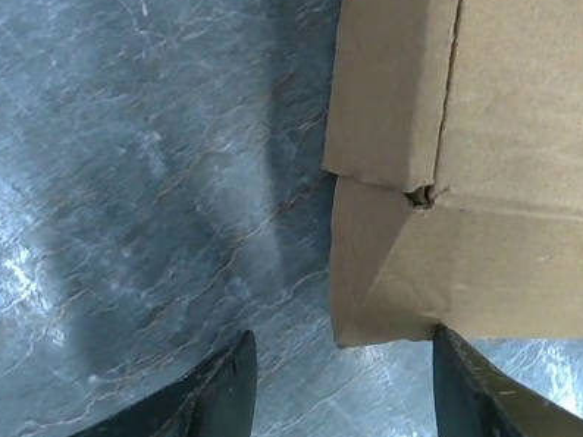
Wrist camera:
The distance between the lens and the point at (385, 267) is 11.8 centimetres.
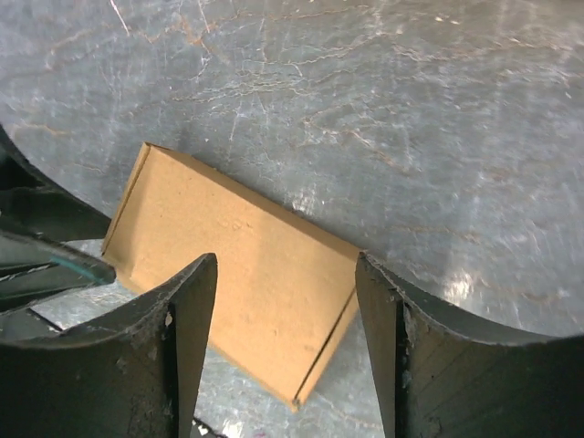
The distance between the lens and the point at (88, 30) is 34.9 centimetres.
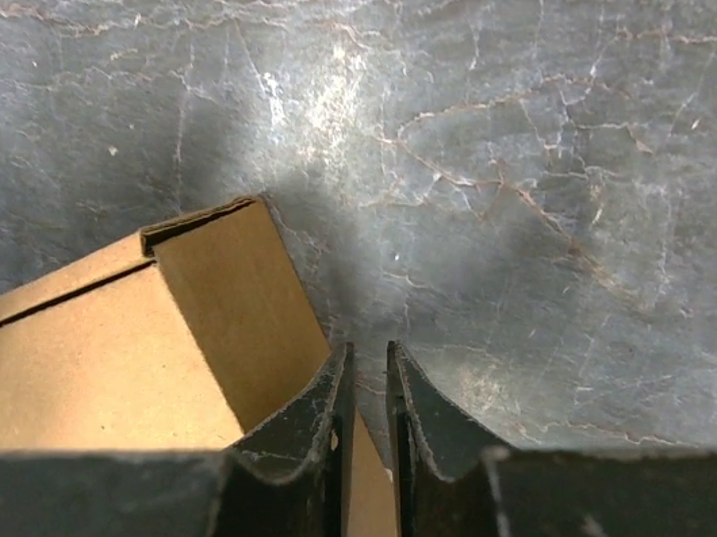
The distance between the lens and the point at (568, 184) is 13.1 centimetres.
